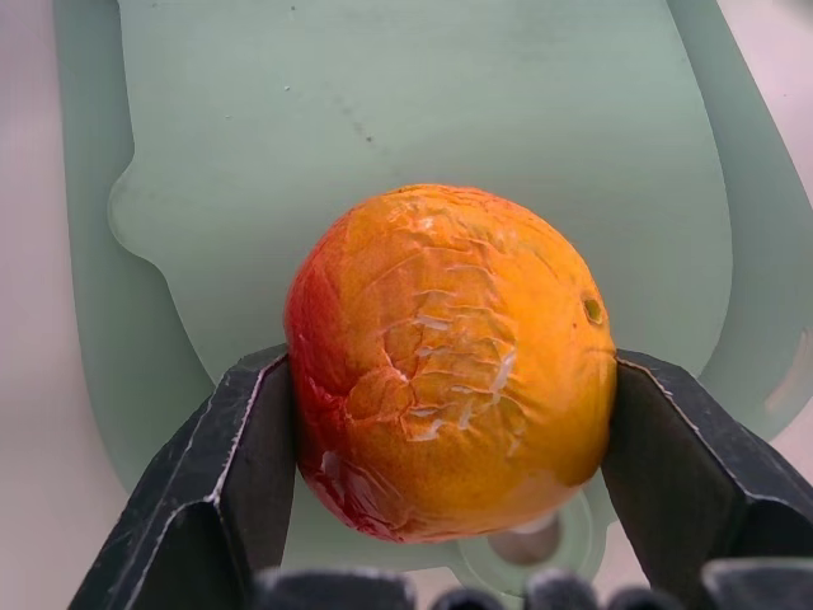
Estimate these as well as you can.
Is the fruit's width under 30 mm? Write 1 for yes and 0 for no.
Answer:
0
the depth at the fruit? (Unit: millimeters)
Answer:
~73 mm
